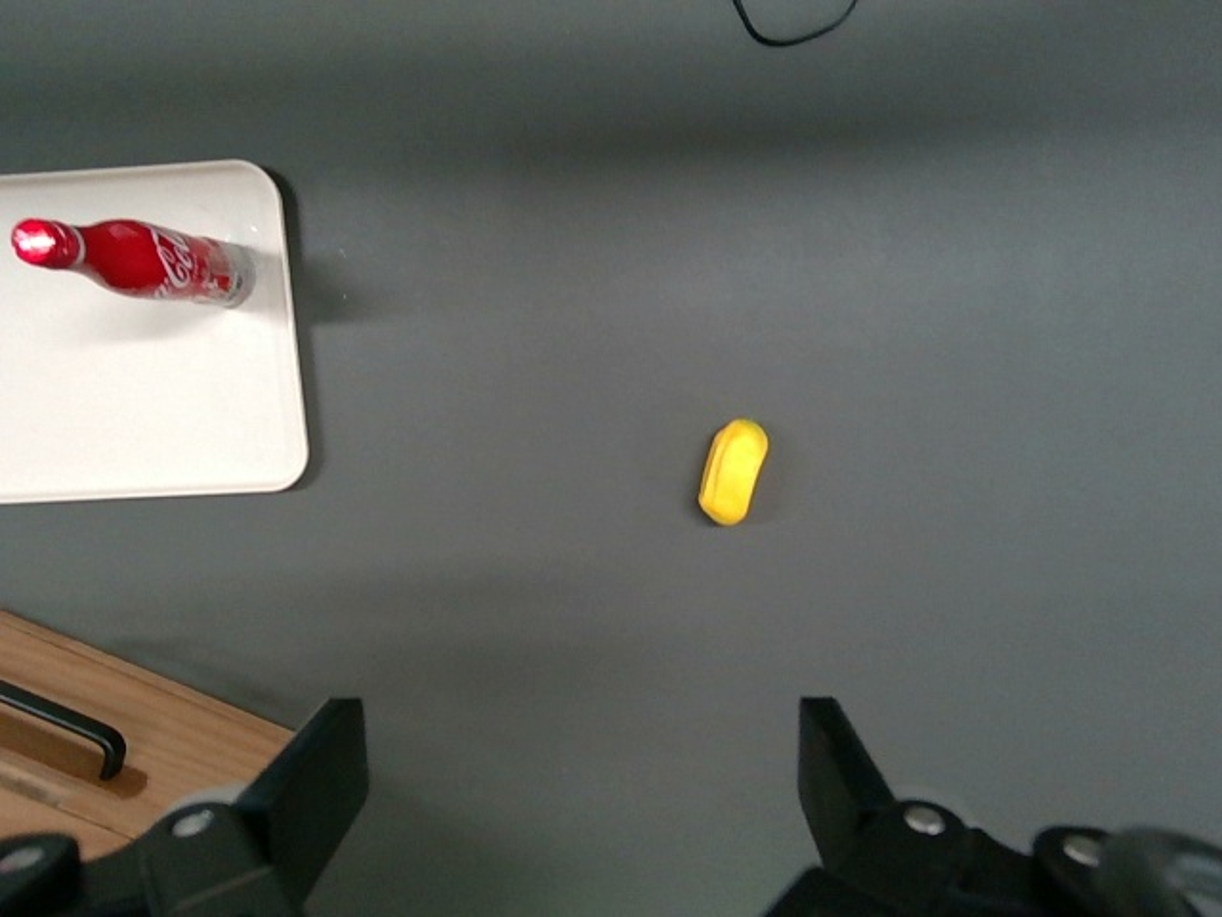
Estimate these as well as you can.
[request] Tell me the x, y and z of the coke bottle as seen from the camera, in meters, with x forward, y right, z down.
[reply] 0.470, -0.312, -0.131
